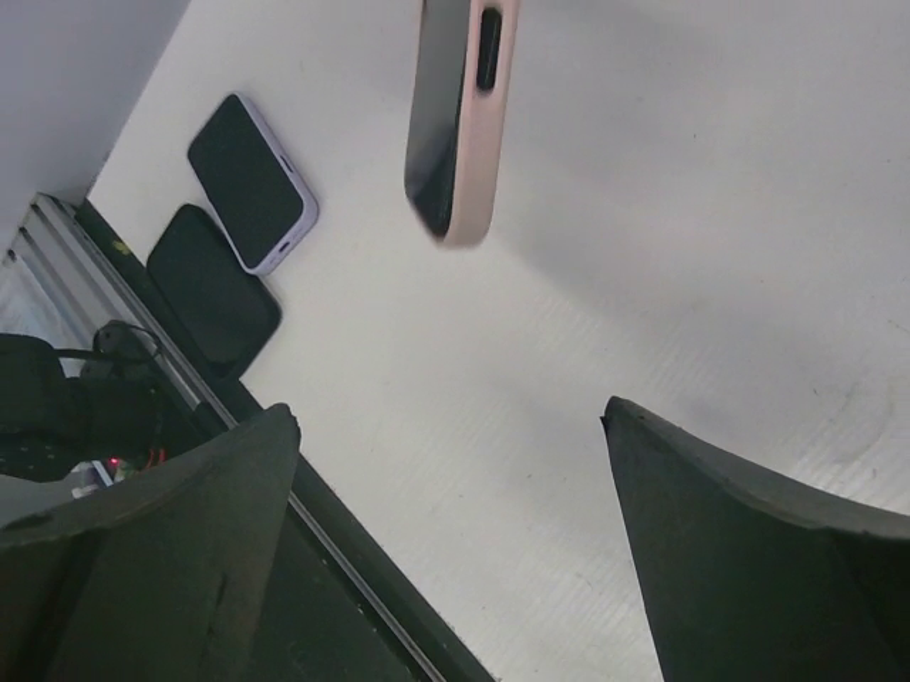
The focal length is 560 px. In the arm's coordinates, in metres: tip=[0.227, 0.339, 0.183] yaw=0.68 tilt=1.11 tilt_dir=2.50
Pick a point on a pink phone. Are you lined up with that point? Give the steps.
Pink phone: at (465, 34)
Going straight down, the gripper lands at: (597, 427)
Offset right in the image ≈ 0.017 m, after correcting for the viewing angle (in raw pixels, the point is left of the landing spot)
Offset up in the image ≈ 0.091 m
Image right, in the arm's axes = (cos(yaw), sin(yaw)) = (cos(0.68), sin(0.68)) = (0.778, 0.629)
Image up, in the arm's axes = (-sin(yaw), cos(yaw)) = (-0.629, 0.778)
Move = offset right * image right + offset up * image up = 0.017 * (0.778, 0.629) + 0.091 * (-0.629, 0.778) = (-0.044, 0.081) m
Target = tip + move = (0.227, 0.339) + (-0.044, 0.081) = (0.183, 0.420) m
Distance to move = sqrt((-0.044)^2 + 0.081^2) = 0.092 m
Lined up (within 0.02 m)? 0.092 >= 0.02, so no
